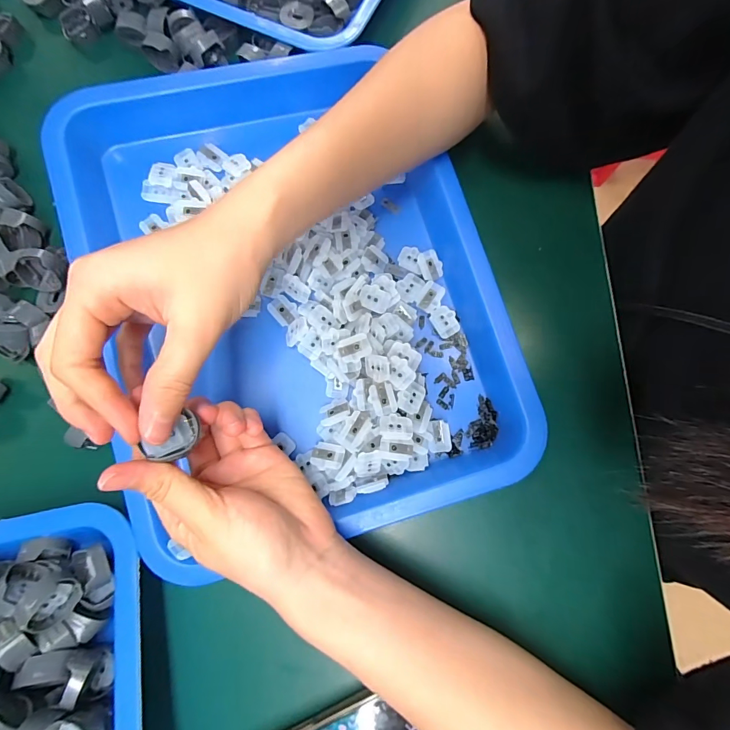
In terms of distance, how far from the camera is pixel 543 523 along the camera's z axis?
0.267 meters

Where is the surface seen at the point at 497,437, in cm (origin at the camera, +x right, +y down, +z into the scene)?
(8.9, 4.9, 26.8)

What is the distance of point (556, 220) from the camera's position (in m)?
0.305

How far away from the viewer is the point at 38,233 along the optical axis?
30.3 cm

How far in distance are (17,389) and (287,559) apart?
25.6cm

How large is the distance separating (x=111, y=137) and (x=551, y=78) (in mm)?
290

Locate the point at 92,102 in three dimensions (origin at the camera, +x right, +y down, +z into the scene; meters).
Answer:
(-0.180, -0.174, 0.265)

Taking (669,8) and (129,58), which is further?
(129,58)

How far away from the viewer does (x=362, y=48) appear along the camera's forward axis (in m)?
0.295

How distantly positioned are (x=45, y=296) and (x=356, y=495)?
26.1cm

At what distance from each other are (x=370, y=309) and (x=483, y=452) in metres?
0.124

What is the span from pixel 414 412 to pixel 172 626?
0.223m

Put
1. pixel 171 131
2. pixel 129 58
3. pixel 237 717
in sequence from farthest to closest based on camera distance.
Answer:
pixel 129 58
pixel 171 131
pixel 237 717

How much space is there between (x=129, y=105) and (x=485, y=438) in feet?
1.092

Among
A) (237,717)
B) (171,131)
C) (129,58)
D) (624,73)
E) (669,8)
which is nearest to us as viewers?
(669,8)

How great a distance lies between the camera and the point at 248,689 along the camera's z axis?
0.871ft

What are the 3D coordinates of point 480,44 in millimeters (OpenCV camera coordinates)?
(67, -184, 227)

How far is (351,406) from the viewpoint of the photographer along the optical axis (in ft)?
0.888

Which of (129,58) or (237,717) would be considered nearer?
(237,717)

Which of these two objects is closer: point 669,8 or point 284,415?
point 669,8

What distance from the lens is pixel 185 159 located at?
293mm

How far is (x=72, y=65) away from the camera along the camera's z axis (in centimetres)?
34.6

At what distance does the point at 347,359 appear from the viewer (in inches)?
10.23
